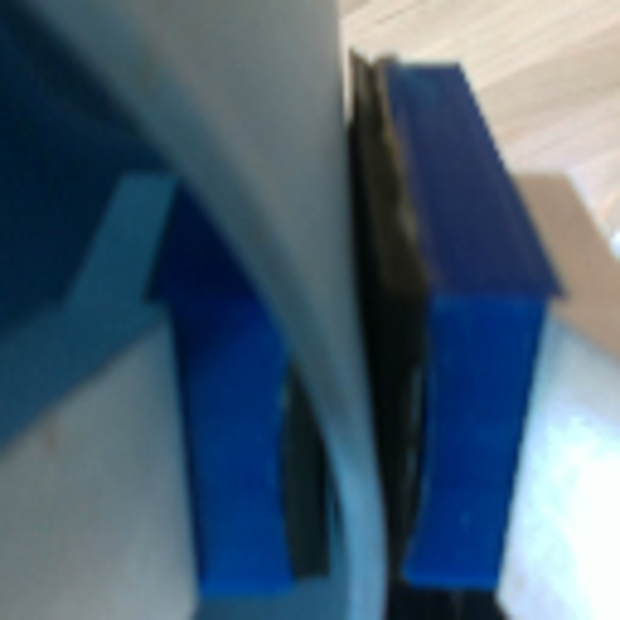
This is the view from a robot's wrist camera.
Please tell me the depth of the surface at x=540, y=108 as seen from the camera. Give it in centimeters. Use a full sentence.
Relative to the camera, the surface at x=540, y=108 sits at a depth of 40.4cm.
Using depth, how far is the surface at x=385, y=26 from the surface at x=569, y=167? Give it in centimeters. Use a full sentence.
The distance from the surface at x=385, y=26 to the surface at x=569, y=167 is 15.0cm.
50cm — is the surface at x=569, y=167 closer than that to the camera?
yes
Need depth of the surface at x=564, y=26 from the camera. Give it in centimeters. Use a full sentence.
The range from the camera to the surface at x=564, y=26 is 37.8cm.
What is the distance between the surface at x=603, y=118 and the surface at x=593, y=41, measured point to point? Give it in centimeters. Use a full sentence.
The actual distance between the surface at x=603, y=118 and the surface at x=593, y=41 is close to 4.3cm.
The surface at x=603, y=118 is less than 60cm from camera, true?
yes
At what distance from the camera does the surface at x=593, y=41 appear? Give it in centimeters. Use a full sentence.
The image puts the surface at x=593, y=41 at a depth of 38.2cm.
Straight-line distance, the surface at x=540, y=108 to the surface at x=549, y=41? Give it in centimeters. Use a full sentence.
distance from the surface at x=540, y=108 to the surface at x=549, y=41 is roughly 3.4cm
